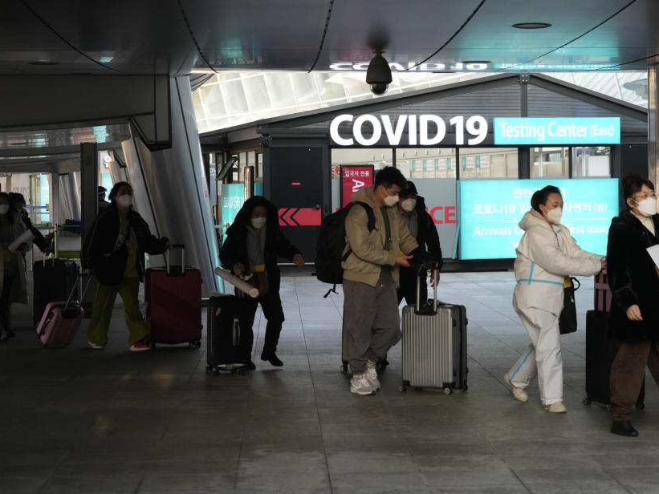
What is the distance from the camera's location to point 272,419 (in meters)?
7.28

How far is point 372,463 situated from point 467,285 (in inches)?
523

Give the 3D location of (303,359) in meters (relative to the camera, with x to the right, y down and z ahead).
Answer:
(-0.27, 1.13, 10.18)

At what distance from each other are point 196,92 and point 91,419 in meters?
22.3

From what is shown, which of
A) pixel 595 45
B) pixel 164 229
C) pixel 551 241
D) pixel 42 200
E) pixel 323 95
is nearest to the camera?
pixel 551 241

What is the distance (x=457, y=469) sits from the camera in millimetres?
5791

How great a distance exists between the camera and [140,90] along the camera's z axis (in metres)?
13.8

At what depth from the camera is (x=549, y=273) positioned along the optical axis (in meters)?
7.38

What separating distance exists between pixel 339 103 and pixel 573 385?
51.2 ft

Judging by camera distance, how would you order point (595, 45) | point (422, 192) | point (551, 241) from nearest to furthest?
point (551, 241)
point (595, 45)
point (422, 192)

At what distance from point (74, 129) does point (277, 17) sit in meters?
8.68

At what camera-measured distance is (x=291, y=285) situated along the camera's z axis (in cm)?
1945

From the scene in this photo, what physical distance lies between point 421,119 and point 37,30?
42.9ft

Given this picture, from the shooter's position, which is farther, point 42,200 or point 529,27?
point 42,200

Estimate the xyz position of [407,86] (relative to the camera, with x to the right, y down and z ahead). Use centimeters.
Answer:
(186, -384, 2420)

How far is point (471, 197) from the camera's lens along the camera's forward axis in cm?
2168

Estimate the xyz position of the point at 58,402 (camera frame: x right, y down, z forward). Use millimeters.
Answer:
(-2110, 1218, 7956)

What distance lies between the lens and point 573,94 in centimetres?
2231

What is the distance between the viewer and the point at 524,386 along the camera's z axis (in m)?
7.86

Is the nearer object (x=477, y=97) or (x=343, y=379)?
(x=343, y=379)

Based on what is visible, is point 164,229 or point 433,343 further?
point 164,229

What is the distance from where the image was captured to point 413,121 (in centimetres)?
2158

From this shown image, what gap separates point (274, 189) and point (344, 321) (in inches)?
511
